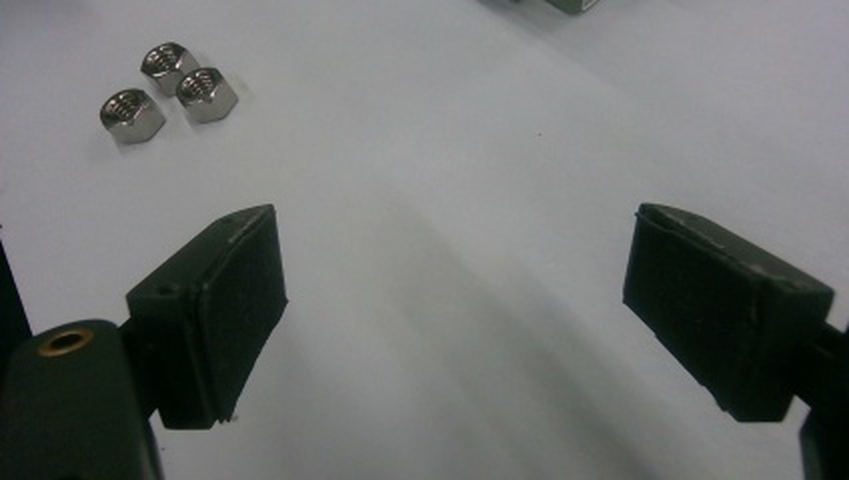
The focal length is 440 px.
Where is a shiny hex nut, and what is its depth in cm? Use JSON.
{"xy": [169, 63], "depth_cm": 19.3}
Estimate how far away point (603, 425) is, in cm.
11.6
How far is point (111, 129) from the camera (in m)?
0.182
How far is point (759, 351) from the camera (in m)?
0.068
